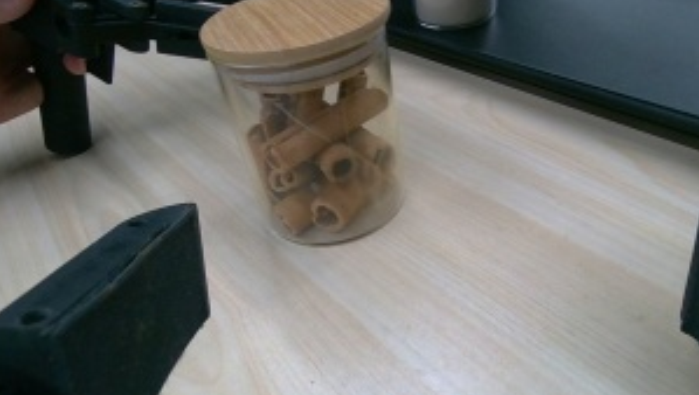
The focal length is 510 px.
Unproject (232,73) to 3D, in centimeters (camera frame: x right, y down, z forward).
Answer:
(-4.0, -4.3, 18.0)

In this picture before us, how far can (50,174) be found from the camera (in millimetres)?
293

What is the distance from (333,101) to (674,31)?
0.743 feet

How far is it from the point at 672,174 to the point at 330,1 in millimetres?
158

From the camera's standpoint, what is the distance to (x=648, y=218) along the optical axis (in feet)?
0.610

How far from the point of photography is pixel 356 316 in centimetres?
17.6

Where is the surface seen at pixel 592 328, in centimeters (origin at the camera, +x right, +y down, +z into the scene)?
(7.7, 4.2, 15.6)

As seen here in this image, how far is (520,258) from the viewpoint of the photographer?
18.3cm

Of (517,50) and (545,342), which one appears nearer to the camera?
(545,342)

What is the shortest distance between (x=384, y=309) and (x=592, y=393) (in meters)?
0.070

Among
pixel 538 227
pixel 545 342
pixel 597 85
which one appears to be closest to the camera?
pixel 545 342

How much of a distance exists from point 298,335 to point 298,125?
0.074 m

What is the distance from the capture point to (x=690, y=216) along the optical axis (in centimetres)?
18.4

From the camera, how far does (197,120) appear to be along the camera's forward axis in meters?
0.314

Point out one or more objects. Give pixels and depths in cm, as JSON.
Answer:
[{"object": "jar", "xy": [316, 118], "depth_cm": 18.4}]

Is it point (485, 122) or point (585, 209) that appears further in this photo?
point (485, 122)

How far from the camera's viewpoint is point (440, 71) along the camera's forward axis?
316 mm

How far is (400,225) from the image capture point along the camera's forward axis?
20.8 cm
